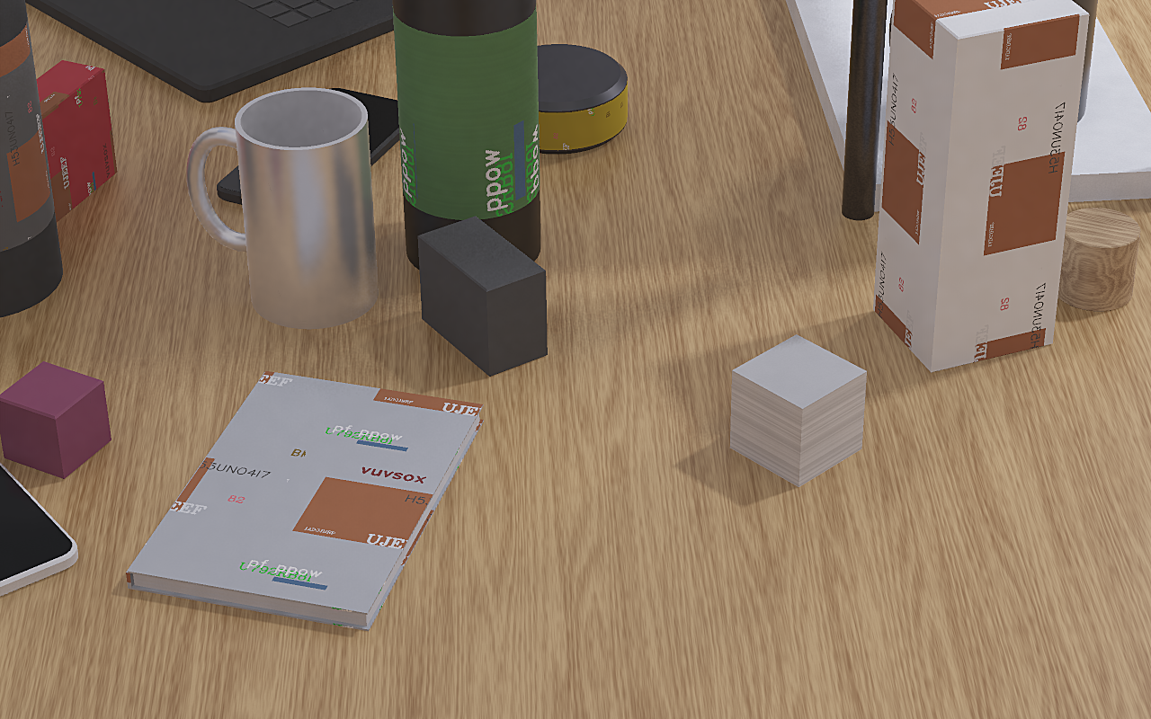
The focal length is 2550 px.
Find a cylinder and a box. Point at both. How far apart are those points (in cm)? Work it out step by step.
Cylinder: at (1099, 259), depth ≈ 135.5 cm
Box: at (977, 173), depth ≈ 126.7 cm
Offset in the image plane ≈ 8.8 cm
Depth offset = 135.5 − 126.7 = 8.8 cm
Total distance = √(offset in the image plane² + depth offset²) = √(8.8² + 8.8²) = 12.4 cm
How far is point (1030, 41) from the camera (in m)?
1.236
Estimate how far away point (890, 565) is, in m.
1.191
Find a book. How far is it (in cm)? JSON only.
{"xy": [309, 501], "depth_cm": 122.0}
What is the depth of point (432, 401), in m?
1.289
